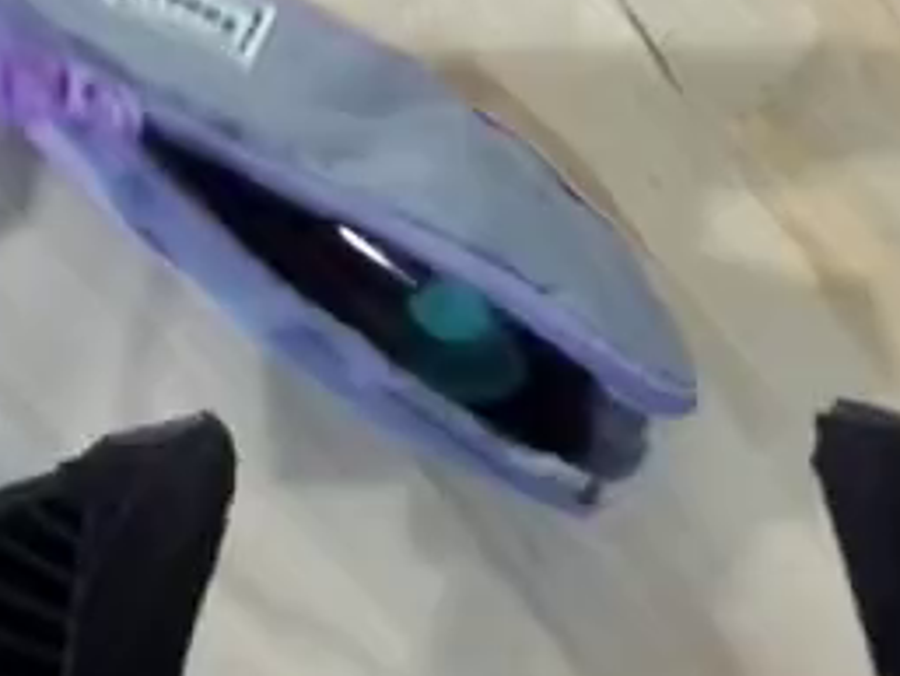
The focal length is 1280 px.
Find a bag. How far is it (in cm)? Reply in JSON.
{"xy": [372, 222], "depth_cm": 29.9}
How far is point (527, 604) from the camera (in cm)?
42.2
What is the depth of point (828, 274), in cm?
40.4
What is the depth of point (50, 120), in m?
0.29
